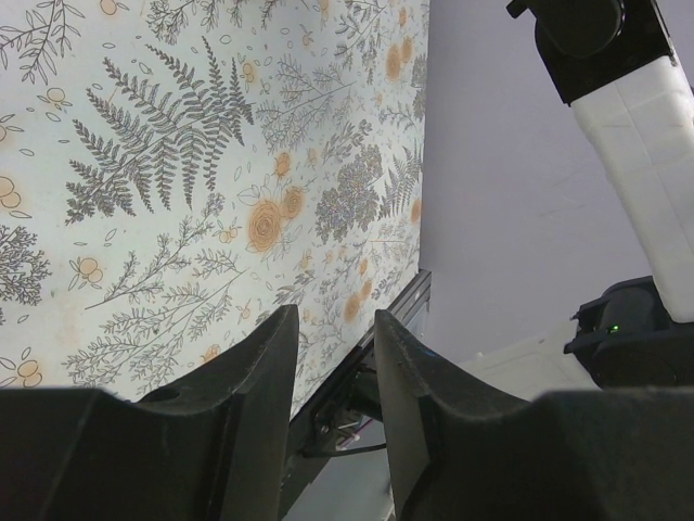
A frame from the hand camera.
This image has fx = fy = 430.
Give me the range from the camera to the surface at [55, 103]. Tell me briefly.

Around 0.209 metres.

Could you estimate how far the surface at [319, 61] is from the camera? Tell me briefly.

Estimated at 0.382 metres.

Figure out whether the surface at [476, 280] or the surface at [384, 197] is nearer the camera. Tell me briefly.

The surface at [384, 197] is closer.

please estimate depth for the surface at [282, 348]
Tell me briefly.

0.106 metres.

